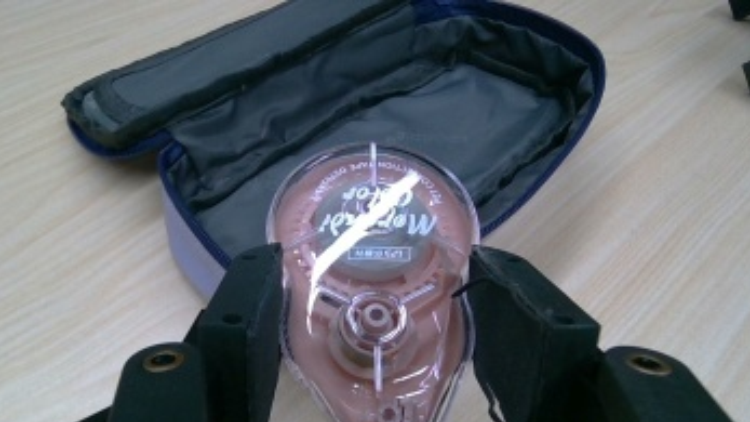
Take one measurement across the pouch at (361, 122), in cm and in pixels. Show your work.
Actual span ≈ 20.8 cm
Endpoints: (161, 166), (604, 69)
Apparent span = √((604 − 161)² + (166 − 69)²) = 453 px
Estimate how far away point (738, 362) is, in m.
0.187
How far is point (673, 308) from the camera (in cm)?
20.1
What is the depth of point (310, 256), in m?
0.103
